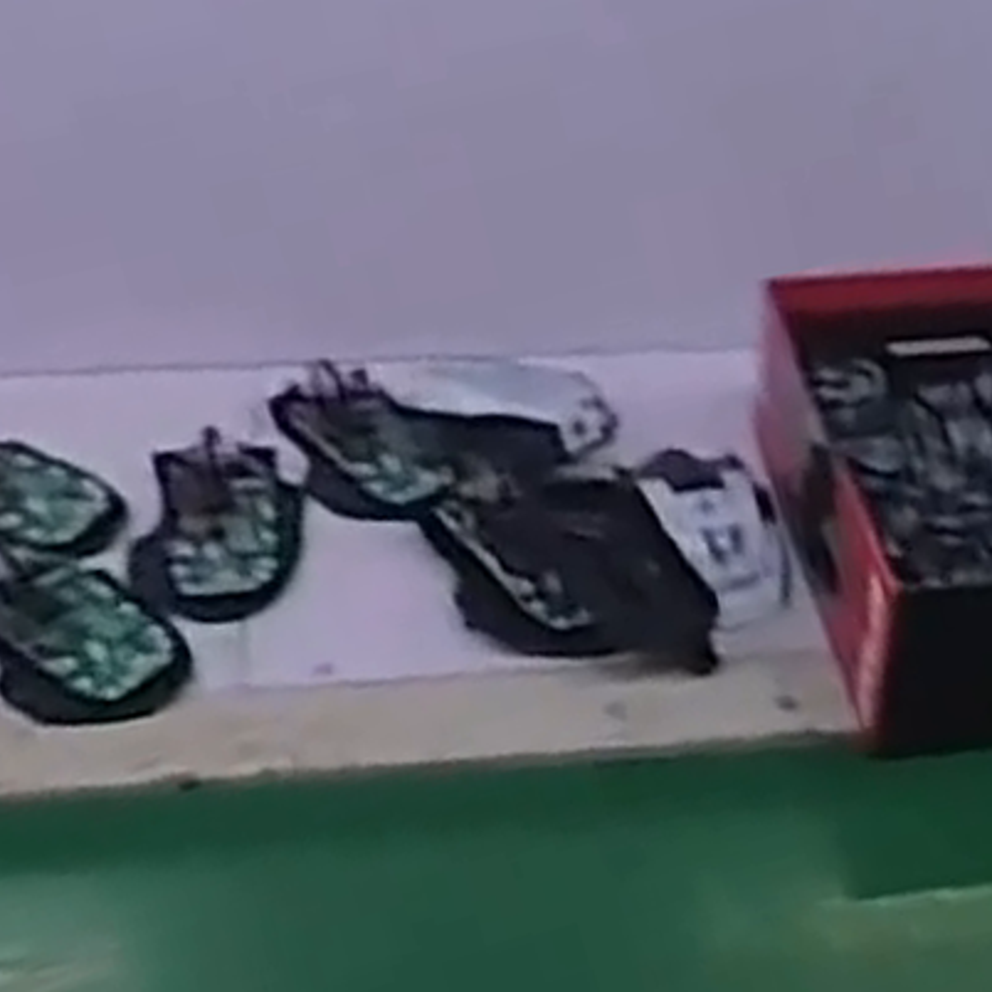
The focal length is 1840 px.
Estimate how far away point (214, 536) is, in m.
0.820
